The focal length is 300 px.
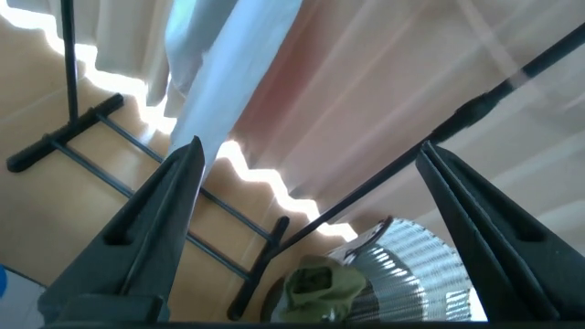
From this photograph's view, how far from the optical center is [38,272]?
71.2 centimetres

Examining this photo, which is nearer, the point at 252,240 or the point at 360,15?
the point at 360,15

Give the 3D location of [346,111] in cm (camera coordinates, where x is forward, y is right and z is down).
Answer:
(93.4, 17.6, -16.9)

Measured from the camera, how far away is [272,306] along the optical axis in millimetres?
844

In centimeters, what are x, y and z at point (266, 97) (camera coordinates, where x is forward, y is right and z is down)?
(98.6, -8.1, -22.4)

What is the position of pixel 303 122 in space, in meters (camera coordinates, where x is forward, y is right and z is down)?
(1.015, 0.044, -0.146)

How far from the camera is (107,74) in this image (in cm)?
101.5

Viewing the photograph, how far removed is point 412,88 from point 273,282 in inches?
29.43

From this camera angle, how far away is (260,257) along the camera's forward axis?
0.994 meters

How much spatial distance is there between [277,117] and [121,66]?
1.826ft

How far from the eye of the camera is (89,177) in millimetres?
853

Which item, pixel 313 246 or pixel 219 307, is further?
pixel 313 246

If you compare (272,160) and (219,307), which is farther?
(272,160)

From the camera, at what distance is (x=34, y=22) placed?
3.144 feet

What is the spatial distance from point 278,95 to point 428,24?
0.465 metres

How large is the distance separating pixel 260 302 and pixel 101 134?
28.56 inches

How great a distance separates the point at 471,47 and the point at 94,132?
1.084m

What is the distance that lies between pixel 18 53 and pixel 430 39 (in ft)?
3.934

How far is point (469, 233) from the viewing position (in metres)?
0.128

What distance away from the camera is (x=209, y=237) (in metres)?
0.950

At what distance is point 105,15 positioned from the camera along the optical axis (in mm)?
880
